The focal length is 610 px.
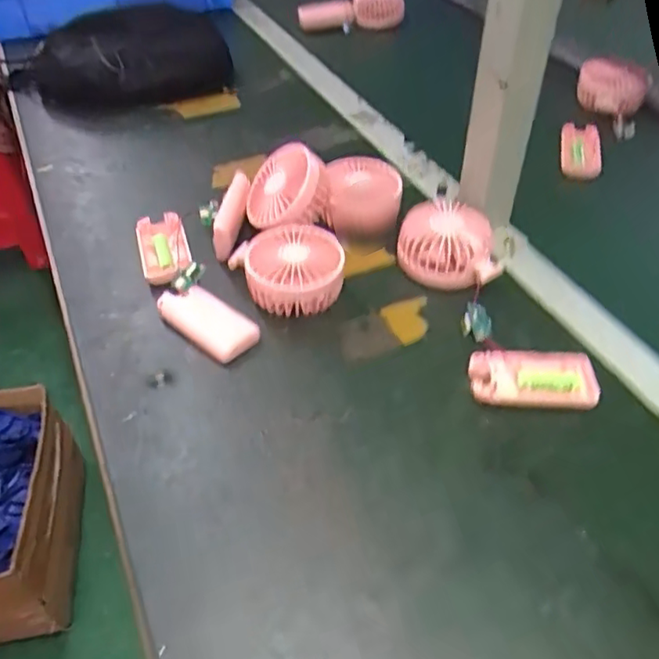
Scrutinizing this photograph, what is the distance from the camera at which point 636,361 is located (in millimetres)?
511

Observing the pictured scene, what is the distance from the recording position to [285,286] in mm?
509

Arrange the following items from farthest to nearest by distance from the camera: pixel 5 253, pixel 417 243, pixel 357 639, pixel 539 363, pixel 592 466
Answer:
1. pixel 5 253
2. pixel 417 243
3. pixel 539 363
4. pixel 592 466
5. pixel 357 639

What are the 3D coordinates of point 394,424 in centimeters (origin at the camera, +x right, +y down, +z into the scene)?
(4.8, 7.1, 45.3)

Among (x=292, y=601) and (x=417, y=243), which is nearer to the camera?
(x=292, y=601)

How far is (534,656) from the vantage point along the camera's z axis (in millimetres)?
346

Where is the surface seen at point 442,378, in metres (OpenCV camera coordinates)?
(0.091, 0.039, 0.487)

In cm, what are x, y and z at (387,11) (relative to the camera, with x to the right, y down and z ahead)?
(10.8, -59.7, 113.8)

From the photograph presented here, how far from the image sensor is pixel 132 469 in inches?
17.14

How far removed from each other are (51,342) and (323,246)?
1.211 meters

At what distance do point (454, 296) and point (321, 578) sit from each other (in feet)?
0.955

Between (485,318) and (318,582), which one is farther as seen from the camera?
(485,318)

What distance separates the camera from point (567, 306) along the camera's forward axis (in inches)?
21.40

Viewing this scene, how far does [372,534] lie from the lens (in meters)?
0.395

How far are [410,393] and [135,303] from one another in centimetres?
26.7

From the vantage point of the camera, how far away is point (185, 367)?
1.592 feet

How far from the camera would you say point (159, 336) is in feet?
1.734

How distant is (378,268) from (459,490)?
0.257 meters

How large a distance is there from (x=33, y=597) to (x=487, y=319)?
0.792 m

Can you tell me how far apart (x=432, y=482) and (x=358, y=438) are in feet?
0.199

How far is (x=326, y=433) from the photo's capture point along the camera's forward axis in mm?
445

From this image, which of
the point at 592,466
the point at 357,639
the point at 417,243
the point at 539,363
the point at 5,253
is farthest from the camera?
the point at 5,253

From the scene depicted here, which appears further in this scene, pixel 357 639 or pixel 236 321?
pixel 236 321
